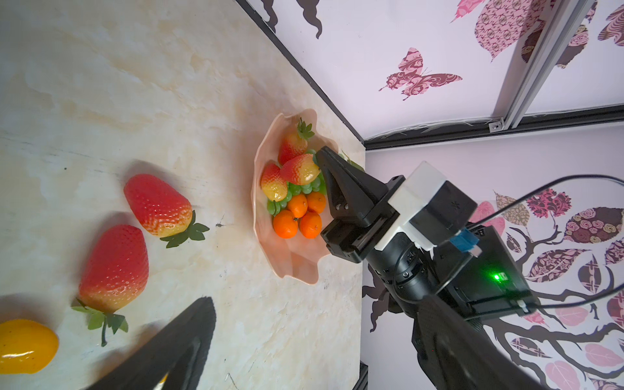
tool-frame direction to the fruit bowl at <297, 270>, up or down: Down
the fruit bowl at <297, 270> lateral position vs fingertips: Left by 2.4 cm
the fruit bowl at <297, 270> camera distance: 33.1 cm
